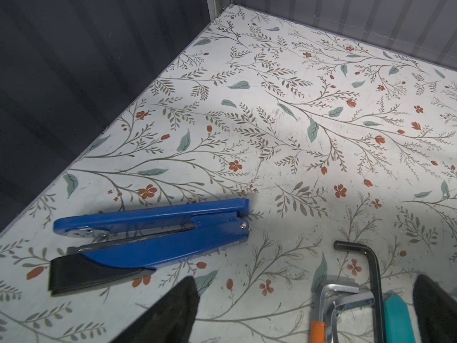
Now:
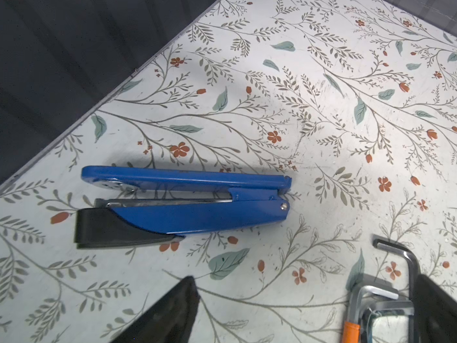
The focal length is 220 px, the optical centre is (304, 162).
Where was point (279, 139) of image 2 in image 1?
[240, 167]
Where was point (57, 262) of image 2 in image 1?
[34, 314]
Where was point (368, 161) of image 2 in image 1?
[324, 173]
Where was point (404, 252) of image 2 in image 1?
[363, 249]
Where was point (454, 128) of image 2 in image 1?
[400, 131]
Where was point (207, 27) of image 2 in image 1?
[168, 80]
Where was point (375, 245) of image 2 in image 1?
[336, 246]
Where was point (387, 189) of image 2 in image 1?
[343, 195]
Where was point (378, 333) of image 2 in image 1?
[345, 328]
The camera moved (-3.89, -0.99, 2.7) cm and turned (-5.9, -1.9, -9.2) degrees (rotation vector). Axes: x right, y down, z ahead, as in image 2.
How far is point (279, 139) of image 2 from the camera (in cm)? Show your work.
In image 1: (240, 167)
Lens distortion: small
Without the rotation = (240, 167) rotated by (5.9, 1.9, 9.2) degrees = (249, 135)
Shift in x = 249 − 279 = -30 px
Pixels from centre = 249 − 304 = -55 px
Depth = (focal length × move right − pixels from centre × move ahead) / shift = (220 × (-3.89) − (-55) × 2.7) / (-30) = (-855.8 − (-148.5)) / (-30) = -707.3 / (-30) = 23.6 cm
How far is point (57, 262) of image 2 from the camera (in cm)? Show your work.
In image 1: (34, 314)
Lens distortion: small, but non-square pixels can throw off triangulation
Depth by eye ≈ 15.7 cm
